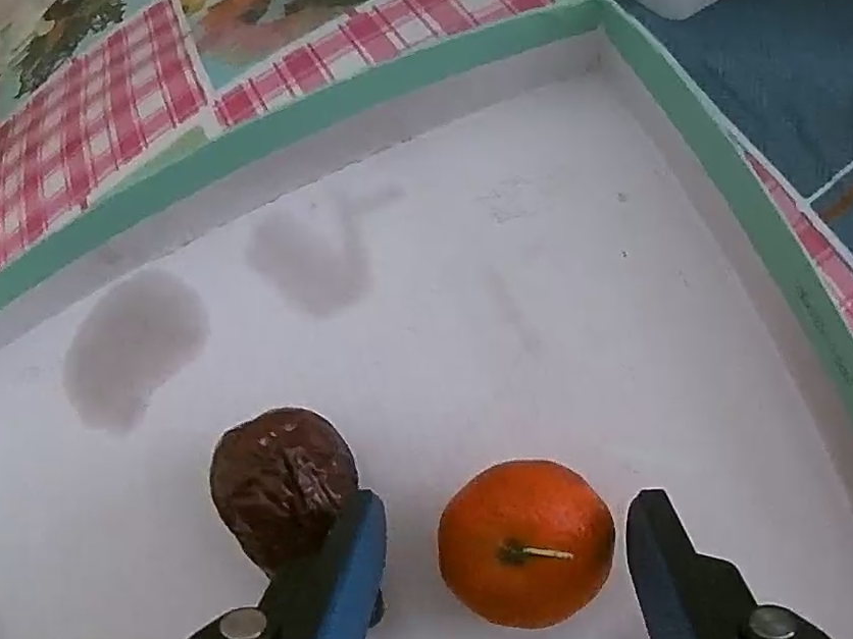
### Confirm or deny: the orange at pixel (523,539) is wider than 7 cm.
Nope.

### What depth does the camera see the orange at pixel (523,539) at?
About 11.7 cm.

